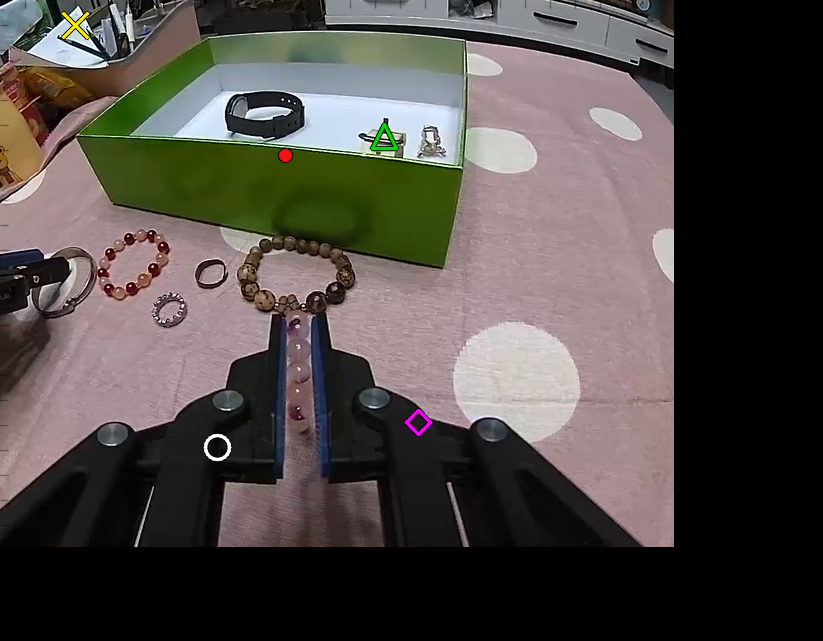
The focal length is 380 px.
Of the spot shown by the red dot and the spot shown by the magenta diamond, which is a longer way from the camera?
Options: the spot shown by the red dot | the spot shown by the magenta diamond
the spot shown by the red dot
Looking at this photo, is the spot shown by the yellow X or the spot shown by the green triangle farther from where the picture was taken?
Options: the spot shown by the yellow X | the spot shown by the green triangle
the spot shown by the yellow X
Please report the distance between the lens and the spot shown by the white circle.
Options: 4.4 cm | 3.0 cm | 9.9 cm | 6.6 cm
6.6 cm
